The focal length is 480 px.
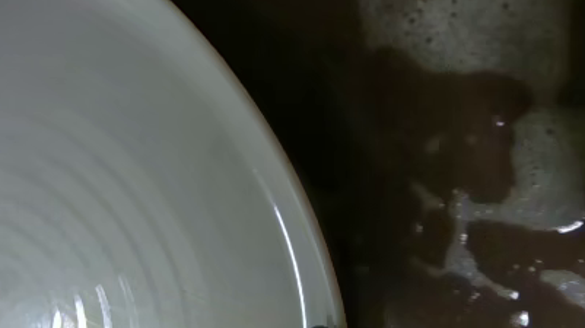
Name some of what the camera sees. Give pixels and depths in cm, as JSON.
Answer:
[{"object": "plate", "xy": [53, 209], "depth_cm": 12.3}]

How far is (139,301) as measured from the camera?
4.77 inches

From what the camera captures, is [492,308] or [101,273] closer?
[492,308]

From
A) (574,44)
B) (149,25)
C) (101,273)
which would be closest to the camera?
(574,44)

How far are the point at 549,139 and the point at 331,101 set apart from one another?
4.1 centimetres

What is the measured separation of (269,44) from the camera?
0.312ft

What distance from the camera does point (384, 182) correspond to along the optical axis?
0.09m

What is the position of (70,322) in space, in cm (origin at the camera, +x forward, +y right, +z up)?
(12.8, -5.7, -4.2)

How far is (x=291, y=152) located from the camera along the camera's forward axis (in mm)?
99

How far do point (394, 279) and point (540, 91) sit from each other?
47 mm

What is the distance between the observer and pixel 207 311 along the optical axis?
0.377 ft

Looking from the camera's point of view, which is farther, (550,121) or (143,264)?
(143,264)

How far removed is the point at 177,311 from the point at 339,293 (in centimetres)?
4.2

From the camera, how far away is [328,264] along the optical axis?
0.10m

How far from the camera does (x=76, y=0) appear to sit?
0.10m

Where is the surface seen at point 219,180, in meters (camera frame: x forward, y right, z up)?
(0.107, -0.016, -0.004)

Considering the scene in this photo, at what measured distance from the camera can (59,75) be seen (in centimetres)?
11.2

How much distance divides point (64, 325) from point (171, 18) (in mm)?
85
